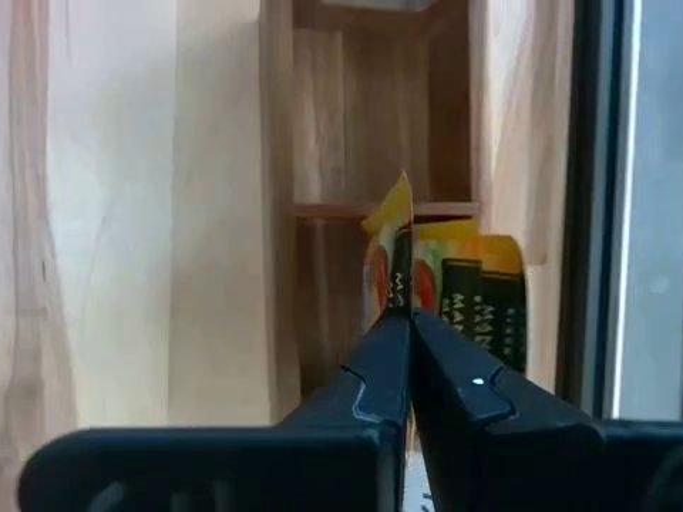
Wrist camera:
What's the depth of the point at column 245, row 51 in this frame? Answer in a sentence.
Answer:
The distance between the lens and the point at column 245, row 51 is 19.1 cm.
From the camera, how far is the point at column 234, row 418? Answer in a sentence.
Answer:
The distance from the camera to the point at column 234, row 418 is 19.8 cm.
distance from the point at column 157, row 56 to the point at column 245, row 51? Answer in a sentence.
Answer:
The 3D distance between the point at column 157, row 56 and the point at column 245, row 51 comes to 3.4 cm.
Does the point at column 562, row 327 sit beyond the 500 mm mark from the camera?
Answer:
no
